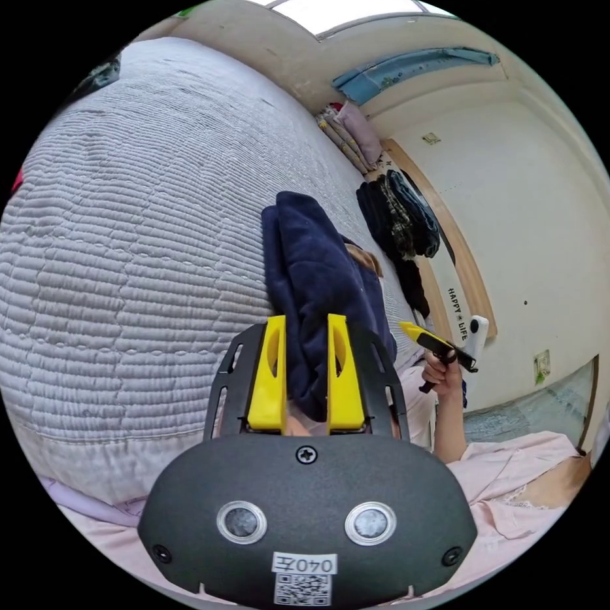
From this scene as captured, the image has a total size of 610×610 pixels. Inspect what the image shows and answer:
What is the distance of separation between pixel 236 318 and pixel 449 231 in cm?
158.7

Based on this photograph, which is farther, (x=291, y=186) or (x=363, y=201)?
(x=363, y=201)

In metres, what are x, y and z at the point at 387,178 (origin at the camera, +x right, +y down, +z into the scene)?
(0.414, -0.653, 0.753)

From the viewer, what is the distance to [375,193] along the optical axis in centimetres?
77.6

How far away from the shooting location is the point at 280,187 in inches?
11.67

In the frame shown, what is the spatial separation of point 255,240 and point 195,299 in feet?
0.343

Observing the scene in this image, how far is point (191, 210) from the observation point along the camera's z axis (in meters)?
0.146

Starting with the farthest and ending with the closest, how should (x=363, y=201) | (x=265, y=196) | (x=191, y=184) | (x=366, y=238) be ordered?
1. (x=363, y=201)
2. (x=366, y=238)
3. (x=265, y=196)
4. (x=191, y=184)

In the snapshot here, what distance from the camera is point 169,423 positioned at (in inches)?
3.52

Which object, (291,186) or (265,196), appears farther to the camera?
(291,186)

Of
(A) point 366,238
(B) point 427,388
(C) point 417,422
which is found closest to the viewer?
(B) point 427,388

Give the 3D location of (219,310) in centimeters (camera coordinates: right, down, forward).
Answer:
(-7.2, 0.5, 14.5)

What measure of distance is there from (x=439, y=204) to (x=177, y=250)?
5.694ft

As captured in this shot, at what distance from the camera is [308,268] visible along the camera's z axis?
0.184 m

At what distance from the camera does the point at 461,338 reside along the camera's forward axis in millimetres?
969

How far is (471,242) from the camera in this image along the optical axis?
0.980m

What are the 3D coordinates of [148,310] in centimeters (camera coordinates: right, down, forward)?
(-10.9, 0.3, 10.2)

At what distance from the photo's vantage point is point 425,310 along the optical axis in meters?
1.041

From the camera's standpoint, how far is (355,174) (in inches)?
46.94

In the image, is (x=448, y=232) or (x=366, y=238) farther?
(x=448, y=232)

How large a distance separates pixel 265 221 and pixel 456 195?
5.711 ft

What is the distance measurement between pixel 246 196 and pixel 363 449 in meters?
0.275

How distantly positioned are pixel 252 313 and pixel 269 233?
104 millimetres
